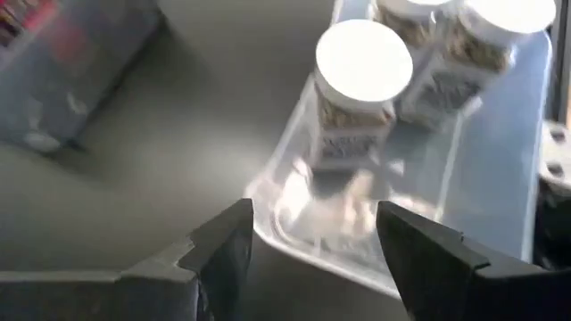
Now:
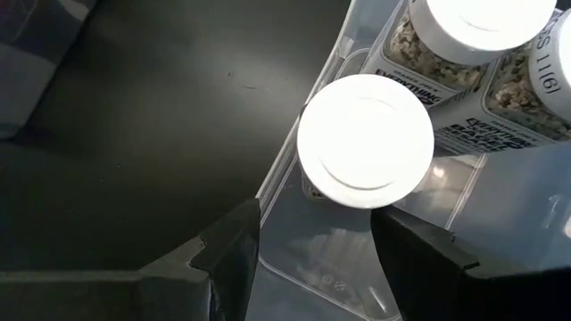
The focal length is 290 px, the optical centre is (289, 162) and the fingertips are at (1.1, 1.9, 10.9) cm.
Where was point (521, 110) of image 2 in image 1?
[465, 54]
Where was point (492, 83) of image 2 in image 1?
[442, 43]
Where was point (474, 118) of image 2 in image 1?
[437, 72]
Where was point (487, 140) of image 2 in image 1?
[451, 94]
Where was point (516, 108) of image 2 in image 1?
[461, 53]
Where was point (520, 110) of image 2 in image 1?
[464, 54]
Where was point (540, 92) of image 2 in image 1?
[469, 27]
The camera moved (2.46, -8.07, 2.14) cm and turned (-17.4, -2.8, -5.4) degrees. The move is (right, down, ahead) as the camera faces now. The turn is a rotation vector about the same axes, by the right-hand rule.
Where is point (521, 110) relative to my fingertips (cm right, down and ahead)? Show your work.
Match in image 1: (465, 54)
Lens distortion: small
Without the rotation = (465, 54) rotated by (17.4, 2.8, 5.4) degrees = (536, -46)
Disparity in y = -46 - 110 = -156 px
Pixels from centre = -46 - 162 = -208 px
Depth = (focal length × move down - pixels from centre × move ahead) / disparity = (290 × (-8.07) - (-208) × 2.14) / (-156) = (-2340.3 - (-445.12)) / (-156) = -1895.18 / (-156) = 12.1 cm
Right of the camera = (x - centre x) × depth / focal length = (521 - 289) × 12.1 / 290 = 9.7 cm
Down from the camera = (y - centre y) × depth / focal length = (110 - 162) × 12.1 / 290 = -2.2 cm
Offset = (right, down, depth) - fingertips = (9.7, -2.2, 12.1) - (1.1, 1.9, 10.9) = (8.6, -4.1, 1.2) cm
Would closing now pinch that exact spot? no
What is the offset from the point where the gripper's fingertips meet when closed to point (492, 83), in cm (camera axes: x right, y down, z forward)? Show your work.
Match in image 1: (442, 43)
Lens distortion: small
Without the rotation = (442, 43) rotated by (17.4, 2.8, 5.4) degrees = (511, -64)
Disparity in y = -64 - 83 = -147 px
Pixels from centre = -64 - 162 = -226 px
Depth = (focal length × move down - pixels from centre × move ahead) / disparity = (290 × (-8.07) - (-226) × 2.14) / (-147) = (-2340.3 - (-483.64)) / (-147) = -1856.66 / (-147) = 12.6 cm
Right of the camera = (x - centre x) × depth / focal length = (492 - 289) × 12.6 / 290 = 8.8 cm
Down from the camera = (y - centre y) × depth / focal length = (83 - 162) × 12.6 / 290 = -3.4 cm
Offset = (right, down, depth) - fingertips = (8.8, -3.4, 12.6) - (1.1, 1.9, 10.9) = (7.7, -5.3, 1.7) cm
Would closing now pinch that exact spot? no
